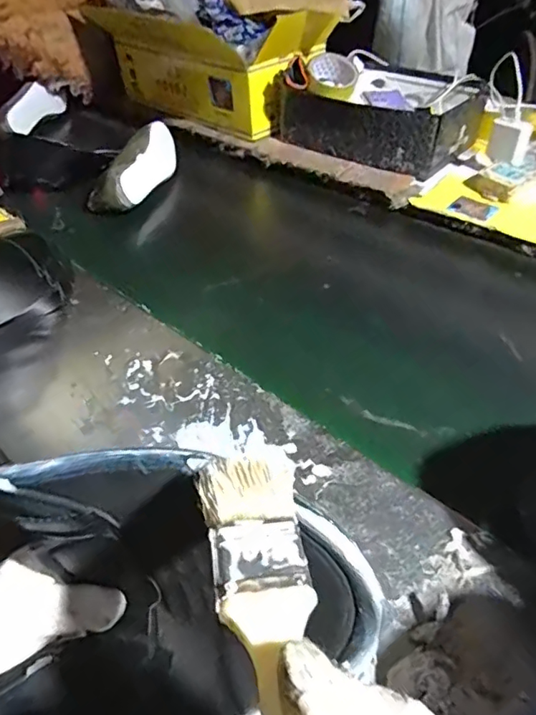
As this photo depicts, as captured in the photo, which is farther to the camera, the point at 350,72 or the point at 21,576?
the point at 350,72

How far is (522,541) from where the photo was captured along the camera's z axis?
0.40 meters

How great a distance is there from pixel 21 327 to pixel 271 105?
0.66m

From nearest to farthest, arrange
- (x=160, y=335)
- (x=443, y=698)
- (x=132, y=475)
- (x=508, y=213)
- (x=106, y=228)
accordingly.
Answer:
(x=132, y=475) < (x=443, y=698) < (x=160, y=335) < (x=508, y=213) < (x=106, y=228)

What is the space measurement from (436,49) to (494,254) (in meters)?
1.18

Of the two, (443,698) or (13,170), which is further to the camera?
(13,170)

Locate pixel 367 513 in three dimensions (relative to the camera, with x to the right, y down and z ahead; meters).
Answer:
(0.083, 0.129, 0.425)

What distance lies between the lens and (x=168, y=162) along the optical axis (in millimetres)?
949

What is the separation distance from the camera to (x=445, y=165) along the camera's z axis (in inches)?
35.01

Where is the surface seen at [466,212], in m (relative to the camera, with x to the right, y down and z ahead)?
(0.304, -0.222, 0.787)

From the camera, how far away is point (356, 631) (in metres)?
0.25

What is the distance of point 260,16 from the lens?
34.33 inches

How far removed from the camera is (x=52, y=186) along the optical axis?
2.894 feet

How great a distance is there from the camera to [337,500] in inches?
17.05

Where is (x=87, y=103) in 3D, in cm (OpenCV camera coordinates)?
(-42.2, -59.2, 119.8)

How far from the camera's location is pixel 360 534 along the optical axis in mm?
410

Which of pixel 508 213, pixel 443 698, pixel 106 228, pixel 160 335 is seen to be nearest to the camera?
pixel 443 698

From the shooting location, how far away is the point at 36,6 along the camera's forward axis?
1.03 m

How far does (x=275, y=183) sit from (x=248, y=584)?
859mm

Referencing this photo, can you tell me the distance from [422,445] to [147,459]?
338 millimetres

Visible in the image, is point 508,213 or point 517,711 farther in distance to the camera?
point 508,213

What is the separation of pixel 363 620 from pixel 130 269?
70.8cm

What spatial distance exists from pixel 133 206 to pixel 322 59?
42.3cm
